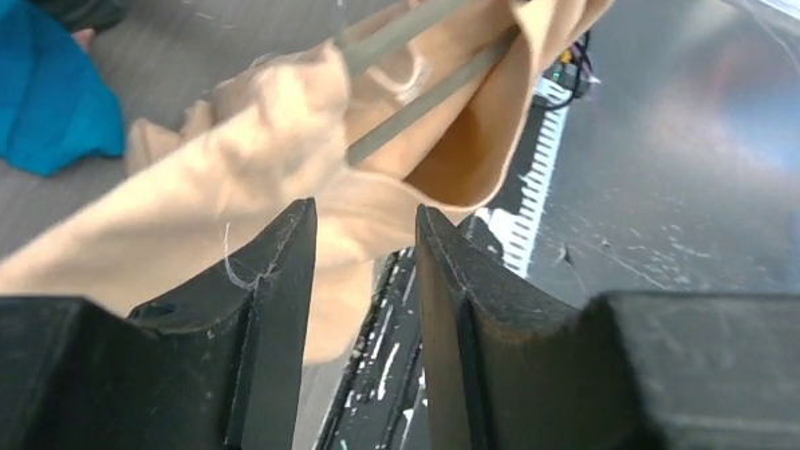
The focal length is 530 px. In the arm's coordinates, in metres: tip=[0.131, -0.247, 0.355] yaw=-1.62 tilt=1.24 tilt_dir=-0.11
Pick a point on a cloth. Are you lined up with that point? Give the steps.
Cloth: pixel (259, 146)
Spot straight below the gripper: (293, 303)
Gap right in the picture ≈ -0.031 m
Gap up in the picture ≈ 0.028 m
Picture right, in the arm's axes = (cos(yaw), sin(yaw)) = (cos(-1.62), sin(-1.62)) = (-0.049, -0.999)
Picture up, in the arm's axes = (-sin(yaw), cos(yaw)) = (0.999, -0.049)
Move = gap right * picture right + gap up * picture up = -0.031 * (-0.049, -0.999) + 0.028 * (0.999, -0.049) = (0.029, 0.030) m
Goal = tip + move = (0.131, -0.247) + (0.029, 0.030) = (0.160, -0.217) m
Length of the move = sqrt(0.029^2 + 0.030^2) = 0.042 m
Lined up (within 0.02 m)? 0.042 >= 0.02, so no
